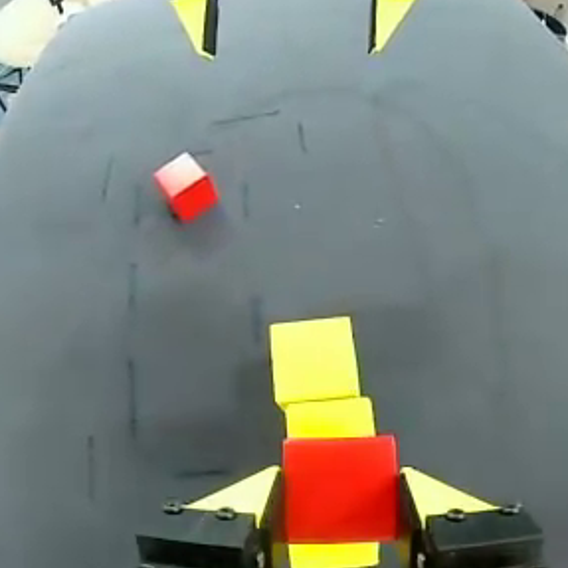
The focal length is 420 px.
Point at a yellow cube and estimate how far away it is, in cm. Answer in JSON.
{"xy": [313, 351], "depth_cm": 15.3}
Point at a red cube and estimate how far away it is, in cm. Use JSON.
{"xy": [341, 479], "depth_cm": 10.5}
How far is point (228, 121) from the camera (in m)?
0.313
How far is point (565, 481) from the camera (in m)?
0.218
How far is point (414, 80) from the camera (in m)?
0.339
